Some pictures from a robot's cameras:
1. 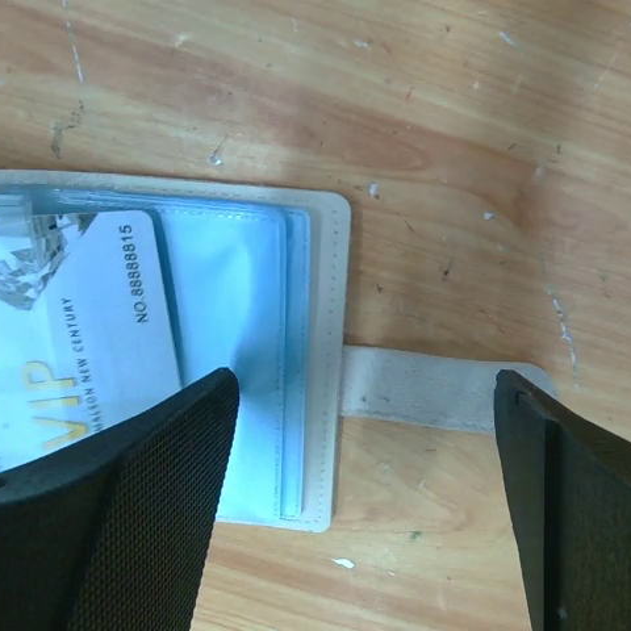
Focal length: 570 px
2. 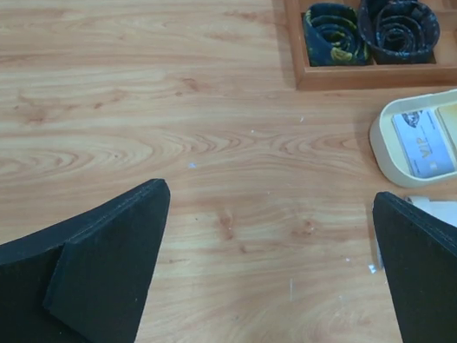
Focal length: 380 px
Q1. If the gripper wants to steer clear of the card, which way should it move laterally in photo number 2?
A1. Left

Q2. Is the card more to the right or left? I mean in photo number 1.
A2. Left

